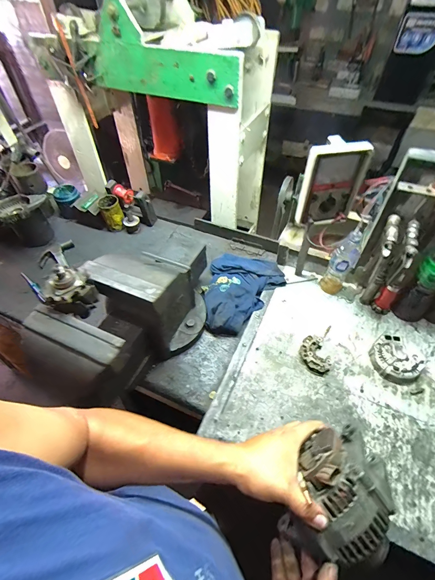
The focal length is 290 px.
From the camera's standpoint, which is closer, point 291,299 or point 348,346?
point 348,346

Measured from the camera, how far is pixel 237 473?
1.268 feet

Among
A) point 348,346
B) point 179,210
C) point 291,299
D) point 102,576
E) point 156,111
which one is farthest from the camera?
point 179,210

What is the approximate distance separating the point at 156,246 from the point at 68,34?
677mm

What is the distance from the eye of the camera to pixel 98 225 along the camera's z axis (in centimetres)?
111.8

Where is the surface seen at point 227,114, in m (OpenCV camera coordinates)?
(0.029, -0.528, 0.885)

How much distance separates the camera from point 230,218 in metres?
1.147

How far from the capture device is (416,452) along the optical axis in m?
0.608

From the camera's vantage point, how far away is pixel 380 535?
1.236 feet

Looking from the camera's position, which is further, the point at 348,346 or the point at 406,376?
the point at 348,346

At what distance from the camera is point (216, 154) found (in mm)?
1003

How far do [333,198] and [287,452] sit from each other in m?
0.533

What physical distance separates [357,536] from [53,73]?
1.461 m

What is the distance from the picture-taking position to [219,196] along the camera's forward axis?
111.7 cm

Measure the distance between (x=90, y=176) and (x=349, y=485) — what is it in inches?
53.36

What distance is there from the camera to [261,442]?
16.45 inches

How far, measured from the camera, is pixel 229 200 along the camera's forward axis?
111.0 centimetres

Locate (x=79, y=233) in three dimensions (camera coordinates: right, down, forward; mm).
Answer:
(-515, -210, 1095)

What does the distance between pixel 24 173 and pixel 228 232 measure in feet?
2.323

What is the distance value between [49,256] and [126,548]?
968mm

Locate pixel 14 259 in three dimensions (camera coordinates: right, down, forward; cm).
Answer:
(-69.3, -10.3, 100.8)

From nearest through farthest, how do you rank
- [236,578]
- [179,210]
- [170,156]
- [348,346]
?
[236,578], [348,346], [170,156], [179,210]

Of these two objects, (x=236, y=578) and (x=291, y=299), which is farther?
(x=291, y=299)
